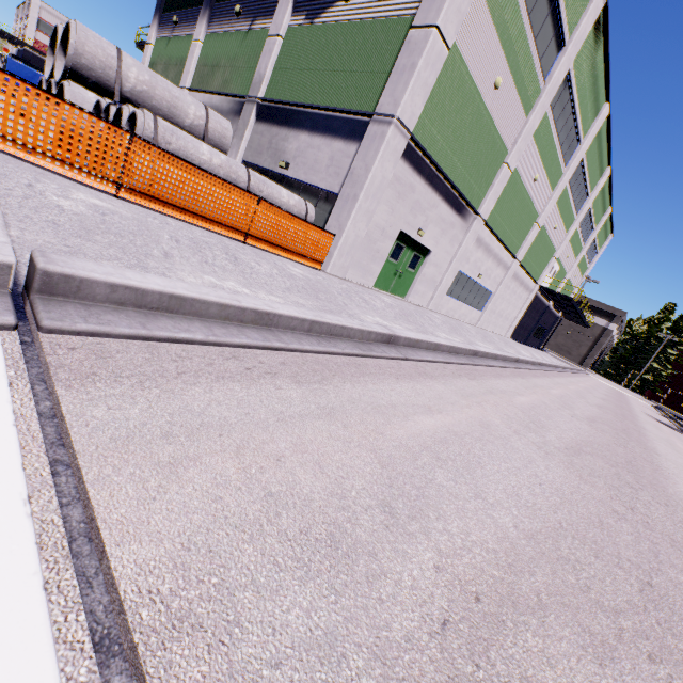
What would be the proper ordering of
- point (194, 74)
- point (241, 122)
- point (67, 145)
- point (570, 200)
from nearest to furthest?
point (67, 145), point (241, 122), point (194, 74), point (570, 200)

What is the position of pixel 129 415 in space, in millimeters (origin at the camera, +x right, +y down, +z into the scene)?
(-1081, 378, 1742)

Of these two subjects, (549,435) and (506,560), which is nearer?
(506,560)

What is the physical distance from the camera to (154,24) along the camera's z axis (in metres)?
23.4

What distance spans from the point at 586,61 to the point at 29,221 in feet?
76.5

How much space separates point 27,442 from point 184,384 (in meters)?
0.88

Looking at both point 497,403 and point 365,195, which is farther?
point 365,195

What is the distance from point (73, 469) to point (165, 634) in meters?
0.80

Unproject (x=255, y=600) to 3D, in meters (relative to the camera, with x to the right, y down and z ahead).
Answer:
(-0.30, 0.91, 1.20)

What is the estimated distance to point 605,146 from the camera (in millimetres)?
24094

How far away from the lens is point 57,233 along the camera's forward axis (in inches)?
172

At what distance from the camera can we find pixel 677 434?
16391 mm

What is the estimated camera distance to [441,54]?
10.2 meters

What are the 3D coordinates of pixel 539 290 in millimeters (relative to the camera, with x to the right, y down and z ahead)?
(17726, -4539, 30578)

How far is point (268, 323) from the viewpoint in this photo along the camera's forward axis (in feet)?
12.3

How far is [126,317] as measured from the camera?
2535mm

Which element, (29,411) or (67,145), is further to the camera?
(67,145)

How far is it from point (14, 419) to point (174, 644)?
1.13 m

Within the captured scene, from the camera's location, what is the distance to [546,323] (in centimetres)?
4003

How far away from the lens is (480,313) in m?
23.7

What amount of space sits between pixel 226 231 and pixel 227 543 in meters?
8.49

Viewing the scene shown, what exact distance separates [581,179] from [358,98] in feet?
69.7

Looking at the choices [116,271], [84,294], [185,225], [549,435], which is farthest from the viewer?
[185,225]
